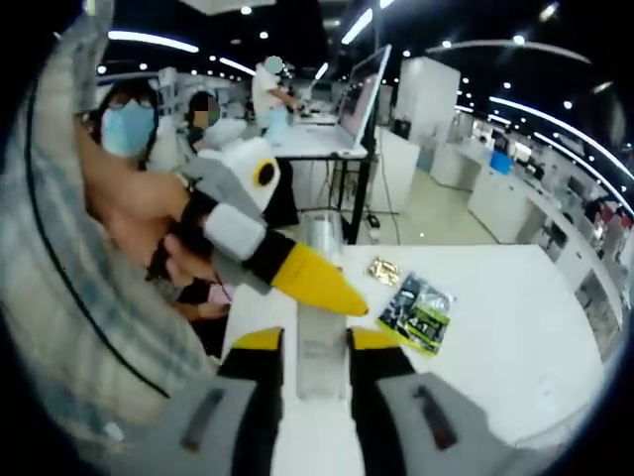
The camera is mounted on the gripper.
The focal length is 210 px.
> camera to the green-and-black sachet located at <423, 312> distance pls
The camera sees the green-and-black sachet located at <423, 312> at a depth of 30.8 cm.
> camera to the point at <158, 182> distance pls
The camera sees the point at <158, 182> at a depth of 12.2 cm.
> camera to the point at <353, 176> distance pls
The camera sees the point at <353, 176> at a depth of 213.6 cm.
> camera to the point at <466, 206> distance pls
The camera sees the point at <466, 206> at a depth of 246.9 cm.
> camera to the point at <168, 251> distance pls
The camera sees the point at <168, 251> at a depth of 13.3 cm.
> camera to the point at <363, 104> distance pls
The camera sees the point at <363, 104> at a depth of 35.4 cm.
